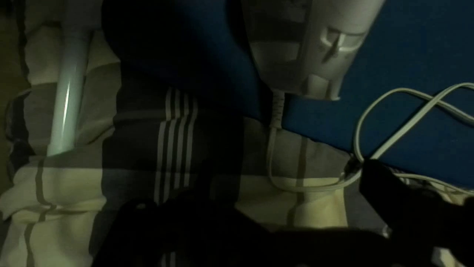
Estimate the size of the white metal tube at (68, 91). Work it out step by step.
Actual size ~ 14.9 cm
Edges: (60, 152), (78, 30)
Apparent size = sqrt((78 - 60)**2 + (152 - 30)**2) = 123 px
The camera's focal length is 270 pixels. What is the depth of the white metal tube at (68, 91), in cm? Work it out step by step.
Depth = focal length * actual size / apparent size = 270 * 14.9 / 123 = 32.7 cm
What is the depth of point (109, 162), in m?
0.30
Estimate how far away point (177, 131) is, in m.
0.31
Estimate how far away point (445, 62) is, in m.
0.35
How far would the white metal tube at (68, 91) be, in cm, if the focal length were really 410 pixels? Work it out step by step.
Depth = focal length * actual size / apparent size = 410 * 14.9 / 123 = 49.7 cm
